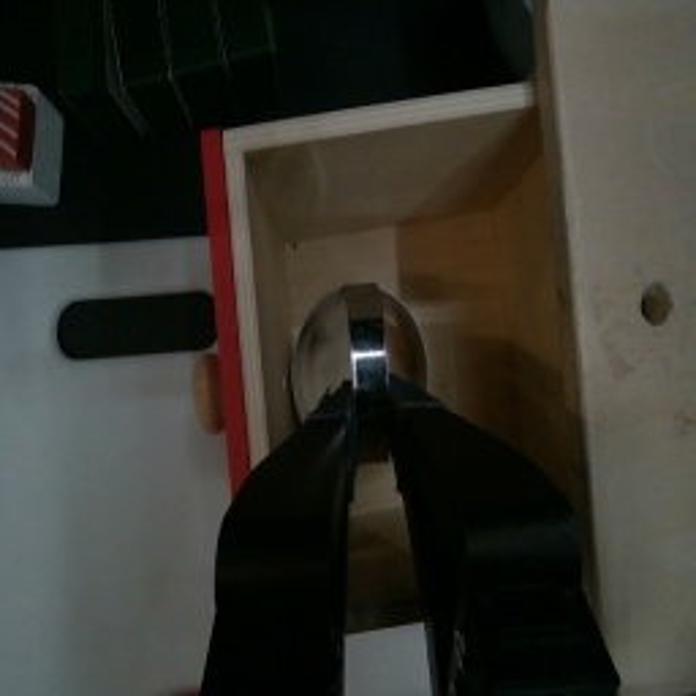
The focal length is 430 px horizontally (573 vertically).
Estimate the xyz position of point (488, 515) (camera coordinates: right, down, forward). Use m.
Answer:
(0.024, 0.022, 0.073)

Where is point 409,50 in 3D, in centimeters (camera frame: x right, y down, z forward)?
(3.4, -12.3, 23.3)

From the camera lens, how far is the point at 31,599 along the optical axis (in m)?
0.213

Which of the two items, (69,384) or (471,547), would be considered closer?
(471,547)

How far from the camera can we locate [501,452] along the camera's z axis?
9.0 cm

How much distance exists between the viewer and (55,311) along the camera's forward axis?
222 millimetres

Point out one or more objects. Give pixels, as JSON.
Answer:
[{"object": "open drawer", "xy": [485, 259]}, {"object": "cutter", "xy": [354, 343]}]

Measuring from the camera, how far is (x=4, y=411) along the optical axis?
218 mm

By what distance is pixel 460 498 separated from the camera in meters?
0.077

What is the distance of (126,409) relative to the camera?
0.221m

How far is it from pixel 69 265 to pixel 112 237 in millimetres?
25

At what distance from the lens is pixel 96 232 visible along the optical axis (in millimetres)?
225

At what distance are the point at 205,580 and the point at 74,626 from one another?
67 mm

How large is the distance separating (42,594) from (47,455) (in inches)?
2.05

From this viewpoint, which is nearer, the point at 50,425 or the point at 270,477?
the point at 270,477

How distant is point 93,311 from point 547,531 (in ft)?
0.751

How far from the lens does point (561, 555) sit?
0.071 metres

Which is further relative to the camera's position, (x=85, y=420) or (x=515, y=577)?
(x=85, y=420)
